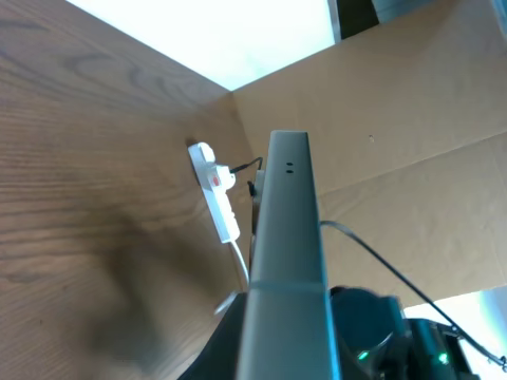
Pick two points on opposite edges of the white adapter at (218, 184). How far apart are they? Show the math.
True span ≈ 20.7 cm
Edges: (202, 142), (238, 236)
Apparent span = √((238 - 202)² + (236 - 142)²) = 101 px
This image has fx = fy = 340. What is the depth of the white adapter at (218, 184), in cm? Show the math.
Distance = focal length · true span / apparent span = 340 · 20.7 / 101 = 69.7 cm
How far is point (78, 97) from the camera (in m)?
0.439
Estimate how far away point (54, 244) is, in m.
0.338
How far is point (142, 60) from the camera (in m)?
0.630
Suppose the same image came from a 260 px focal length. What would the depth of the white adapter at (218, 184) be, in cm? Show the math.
Distance = focal length · true span / apparent span = 260 · 20.7 / 101 = 53.3 cm
